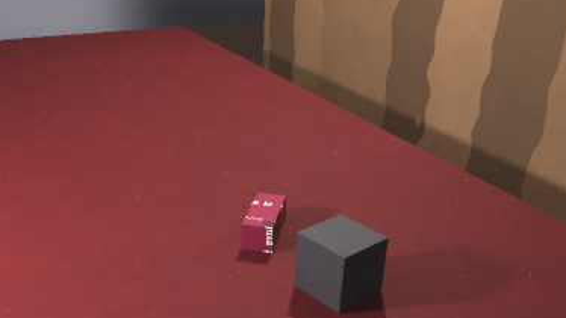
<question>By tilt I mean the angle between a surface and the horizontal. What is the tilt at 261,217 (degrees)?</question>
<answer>0 deg</answer>
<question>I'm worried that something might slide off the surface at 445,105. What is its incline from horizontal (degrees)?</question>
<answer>90 deg</answer>
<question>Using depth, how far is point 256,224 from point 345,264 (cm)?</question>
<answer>11.5cm</answer>
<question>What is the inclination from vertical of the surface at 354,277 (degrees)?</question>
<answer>0 deg</answer>
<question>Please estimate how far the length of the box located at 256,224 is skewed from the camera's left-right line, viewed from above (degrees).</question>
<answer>80 deg</answer>
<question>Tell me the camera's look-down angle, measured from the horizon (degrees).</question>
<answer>22 deg</answer>
